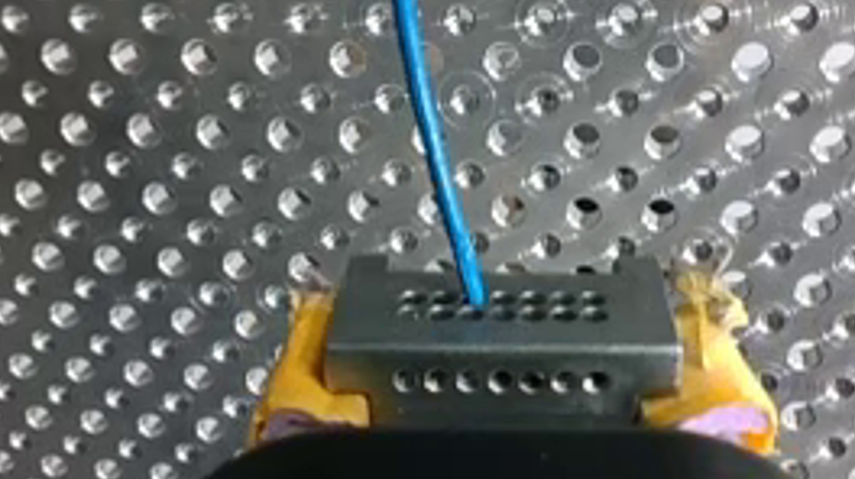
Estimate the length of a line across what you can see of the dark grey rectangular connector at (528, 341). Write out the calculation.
Actual size ≈ 4.4 cm
Edge pixels: (328, 341), (678, 341)
Size in the image = 678 - 328 = 350 px
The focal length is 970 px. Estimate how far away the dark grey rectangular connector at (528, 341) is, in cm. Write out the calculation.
Depth = focal length × actual size / size in the image = 970 × 4.4 / 350 = 12.2 cm
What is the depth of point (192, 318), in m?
0.290
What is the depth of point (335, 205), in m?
0.262
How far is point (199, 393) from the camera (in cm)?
29.9
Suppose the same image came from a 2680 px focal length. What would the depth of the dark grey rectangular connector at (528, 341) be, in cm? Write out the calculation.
Depth = focal length × actual size / size in the image = 2680 × 4.4 / 350 = 33.7 cm
